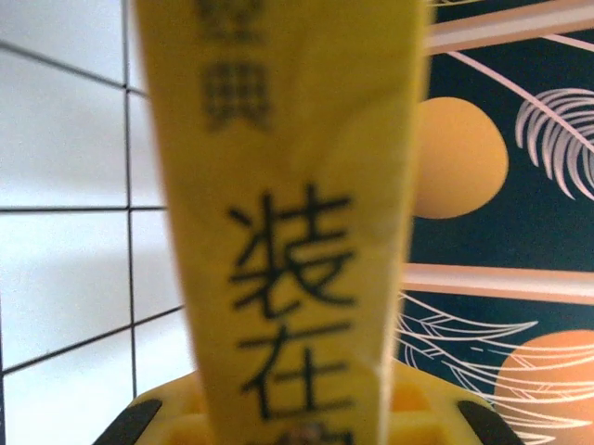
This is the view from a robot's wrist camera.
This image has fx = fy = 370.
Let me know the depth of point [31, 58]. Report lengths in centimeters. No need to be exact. 24 cm
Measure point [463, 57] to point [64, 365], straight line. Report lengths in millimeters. 594 mm
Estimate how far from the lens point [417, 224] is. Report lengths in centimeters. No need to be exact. 56 cm
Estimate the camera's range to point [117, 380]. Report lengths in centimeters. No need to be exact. 30 cm
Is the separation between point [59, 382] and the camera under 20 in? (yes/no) Yes
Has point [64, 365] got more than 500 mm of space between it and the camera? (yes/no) No
